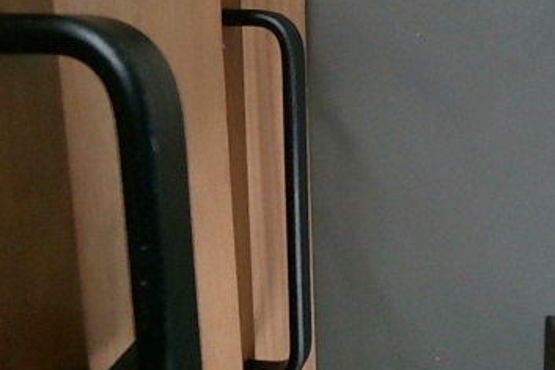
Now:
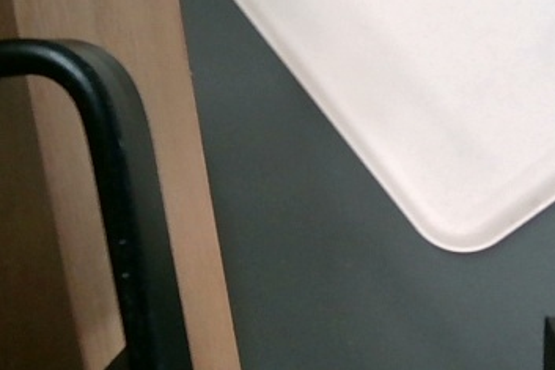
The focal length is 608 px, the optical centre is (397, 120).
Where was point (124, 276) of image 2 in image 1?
on the gripper
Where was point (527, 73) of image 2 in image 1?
out of view
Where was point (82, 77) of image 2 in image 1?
moved
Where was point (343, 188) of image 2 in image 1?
out of view
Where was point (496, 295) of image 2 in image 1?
out of view
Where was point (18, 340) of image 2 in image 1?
moved
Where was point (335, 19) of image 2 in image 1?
out of view
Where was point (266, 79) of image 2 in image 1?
out of view
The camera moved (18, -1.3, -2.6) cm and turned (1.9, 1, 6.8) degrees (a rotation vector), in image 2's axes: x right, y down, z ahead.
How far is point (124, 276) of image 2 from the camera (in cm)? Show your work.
Match in image 1: it moves with the camera, so can't triangulate
Depth ≈ 10.9 cm
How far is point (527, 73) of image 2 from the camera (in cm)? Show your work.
Match in image 1: out of view, so can't triangulate
Depth ≈ 36.6 cm
